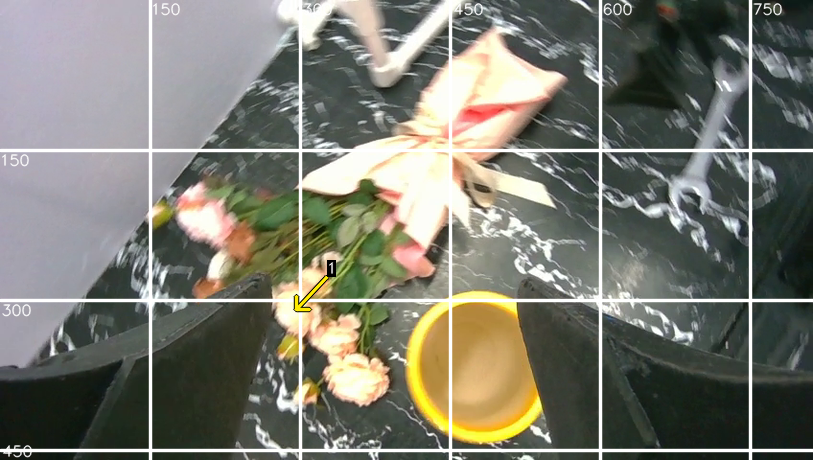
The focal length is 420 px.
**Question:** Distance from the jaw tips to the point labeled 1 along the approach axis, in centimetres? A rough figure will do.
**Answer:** 15

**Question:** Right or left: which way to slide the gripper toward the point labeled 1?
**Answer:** left

